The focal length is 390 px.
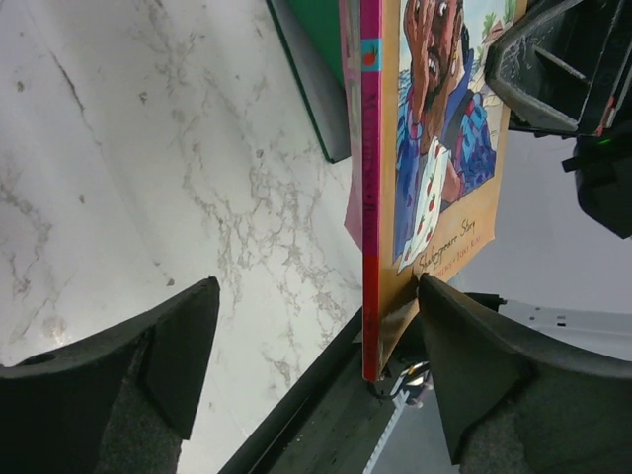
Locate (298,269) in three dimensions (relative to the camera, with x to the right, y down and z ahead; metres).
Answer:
(-0.025, 0.034, 0.429)

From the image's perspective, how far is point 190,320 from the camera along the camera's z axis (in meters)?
0.120

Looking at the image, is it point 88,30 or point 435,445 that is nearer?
point 88,30

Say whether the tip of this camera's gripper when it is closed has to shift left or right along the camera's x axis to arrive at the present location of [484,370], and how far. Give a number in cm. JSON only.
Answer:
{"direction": "right", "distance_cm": 4.0}

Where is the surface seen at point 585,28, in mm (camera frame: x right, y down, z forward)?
(129, -103, 188)

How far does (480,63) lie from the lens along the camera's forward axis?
146 mm

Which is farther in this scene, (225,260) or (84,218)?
(225,260)

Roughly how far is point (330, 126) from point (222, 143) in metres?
0.190

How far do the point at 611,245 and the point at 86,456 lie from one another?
77.8 cm

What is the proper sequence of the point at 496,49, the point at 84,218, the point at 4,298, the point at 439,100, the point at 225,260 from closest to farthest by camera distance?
1. the point at 439,100
2. the point at 496,49
3. the point at 4,298
4. the point at 84,218
5. the point at 225,260

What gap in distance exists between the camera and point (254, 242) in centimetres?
38.5

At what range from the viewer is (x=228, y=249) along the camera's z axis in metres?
0.357

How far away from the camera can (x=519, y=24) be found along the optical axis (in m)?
0.156

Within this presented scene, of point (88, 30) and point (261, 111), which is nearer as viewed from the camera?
point (88, 30)

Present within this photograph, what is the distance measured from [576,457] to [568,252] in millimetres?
739

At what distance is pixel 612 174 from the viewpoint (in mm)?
266

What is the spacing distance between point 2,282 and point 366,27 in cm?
25.0

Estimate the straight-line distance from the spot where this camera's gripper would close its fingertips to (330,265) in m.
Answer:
0.327

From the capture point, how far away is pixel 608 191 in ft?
0.897

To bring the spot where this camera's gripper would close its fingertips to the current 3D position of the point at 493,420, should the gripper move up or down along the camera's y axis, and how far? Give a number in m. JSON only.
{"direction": "down", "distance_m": 0.022}

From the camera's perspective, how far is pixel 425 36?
111 millimetres

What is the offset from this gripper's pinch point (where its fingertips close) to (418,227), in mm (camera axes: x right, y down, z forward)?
(35, -22, -15)

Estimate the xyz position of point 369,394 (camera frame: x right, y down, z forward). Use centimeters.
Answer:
(6.1, 19.7, 48.5)

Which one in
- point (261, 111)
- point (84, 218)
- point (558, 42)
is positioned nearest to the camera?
point (558, 42)

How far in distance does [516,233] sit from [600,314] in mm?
317

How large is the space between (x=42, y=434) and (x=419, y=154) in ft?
0.374

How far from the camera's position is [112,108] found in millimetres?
293
